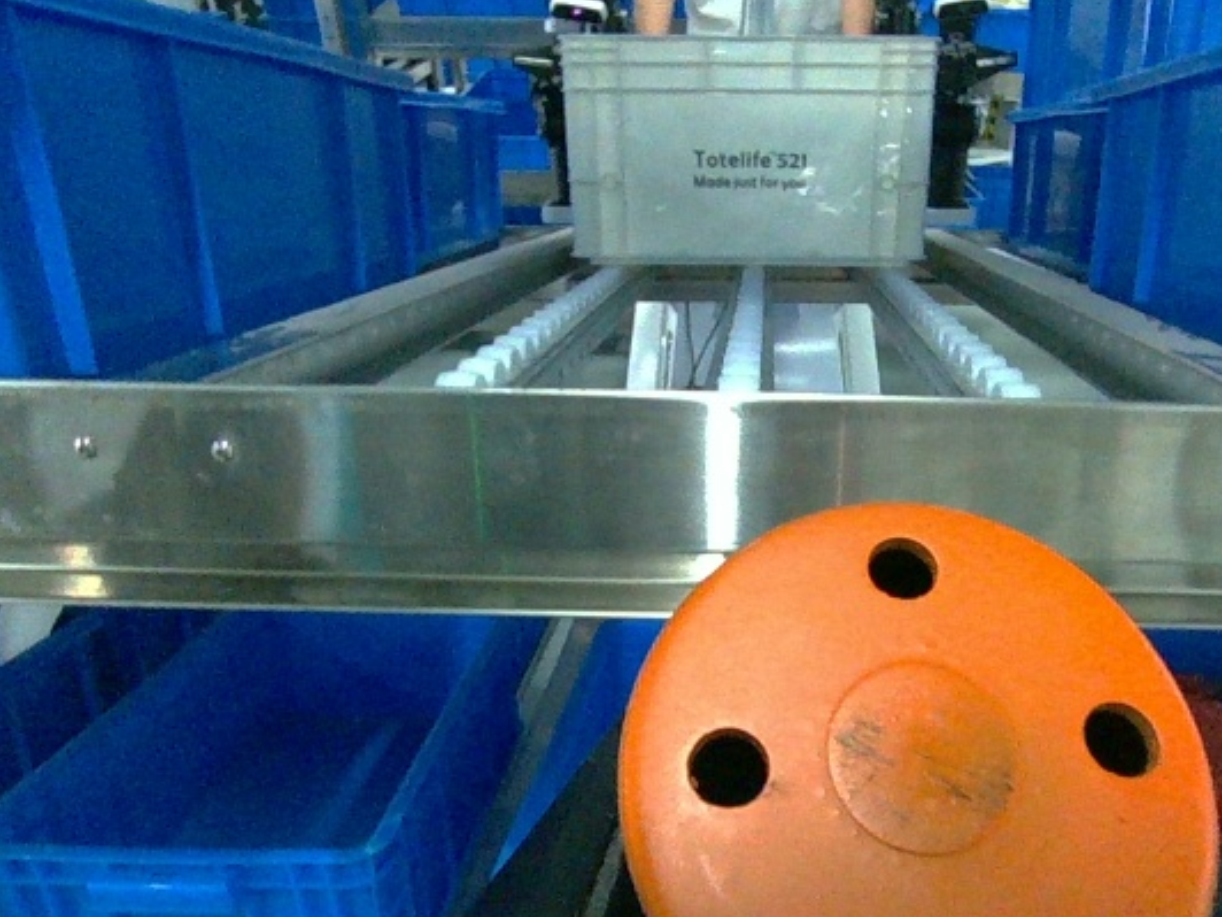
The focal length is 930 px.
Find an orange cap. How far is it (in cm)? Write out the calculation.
Pixel: (919, 814)
Edge pixels: (621, 781), (1209, 781)
Size in pixels = 1209 - 621 = 588 px
True size ≈ 4.3 cm
Depth = focal length × true size / size in pixels = 930 × 4.3 / 588 = 6.8 cm
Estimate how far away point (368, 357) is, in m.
0.54
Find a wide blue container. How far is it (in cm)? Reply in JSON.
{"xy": [347, 794], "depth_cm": 95.3}
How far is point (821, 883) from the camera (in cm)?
6.3
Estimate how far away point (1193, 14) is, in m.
0.75
